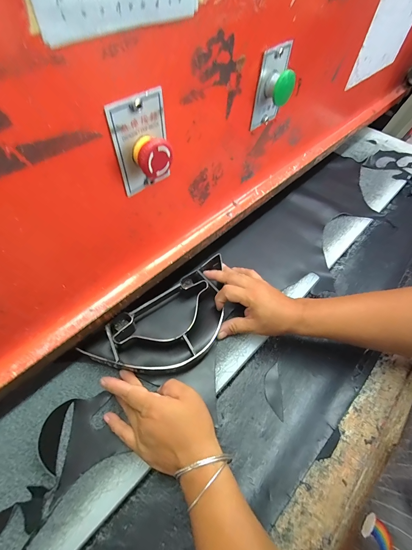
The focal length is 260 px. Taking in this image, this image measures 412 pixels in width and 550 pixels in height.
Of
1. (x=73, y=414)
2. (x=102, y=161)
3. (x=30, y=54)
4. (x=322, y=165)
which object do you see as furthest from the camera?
(x=322, y=165)

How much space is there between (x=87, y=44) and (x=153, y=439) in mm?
355

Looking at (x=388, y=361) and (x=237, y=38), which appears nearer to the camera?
(x=237, y=38)

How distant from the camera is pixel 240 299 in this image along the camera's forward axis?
14.83 inches

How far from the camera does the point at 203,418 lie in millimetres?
305

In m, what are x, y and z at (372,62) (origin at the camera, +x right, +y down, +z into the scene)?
(0.322, -0.413, 0.513)

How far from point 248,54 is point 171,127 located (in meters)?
0.12

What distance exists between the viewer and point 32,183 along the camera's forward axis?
21.4 cm

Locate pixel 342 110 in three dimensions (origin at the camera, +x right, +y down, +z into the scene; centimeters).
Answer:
(62.4, -74.7, 120.4)

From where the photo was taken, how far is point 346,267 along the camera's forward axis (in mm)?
537

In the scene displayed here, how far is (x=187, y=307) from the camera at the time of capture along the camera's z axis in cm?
43.6

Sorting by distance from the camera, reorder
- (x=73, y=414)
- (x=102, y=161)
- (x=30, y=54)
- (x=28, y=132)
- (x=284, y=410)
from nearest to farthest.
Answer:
(x=30, y=54), (x=28, y=132), (x=102, y=161), (x=73, y=414), (x=284, y=410)

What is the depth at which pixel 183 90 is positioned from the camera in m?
0.26

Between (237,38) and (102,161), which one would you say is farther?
(237,38)

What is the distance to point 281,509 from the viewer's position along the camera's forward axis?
30.9 cm

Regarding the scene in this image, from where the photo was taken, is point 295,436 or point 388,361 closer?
point 295,436

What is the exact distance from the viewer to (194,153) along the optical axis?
324 millimetres

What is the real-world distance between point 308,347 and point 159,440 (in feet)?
0.90

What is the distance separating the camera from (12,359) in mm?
304

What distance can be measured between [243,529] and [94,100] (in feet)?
1.27

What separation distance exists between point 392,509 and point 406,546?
26mm

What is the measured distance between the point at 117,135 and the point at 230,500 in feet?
1.17

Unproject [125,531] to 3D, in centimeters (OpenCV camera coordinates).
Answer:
(-9.3, 29.5, 30.5)
